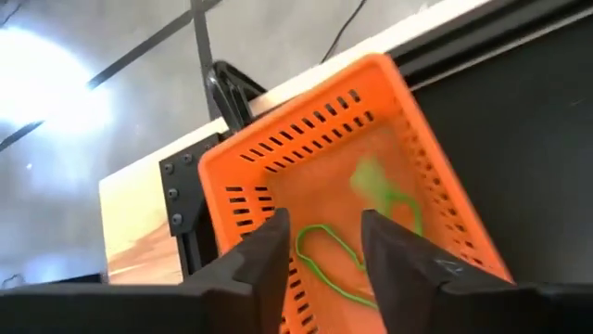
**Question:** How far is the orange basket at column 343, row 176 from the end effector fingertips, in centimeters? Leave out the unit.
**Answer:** 9

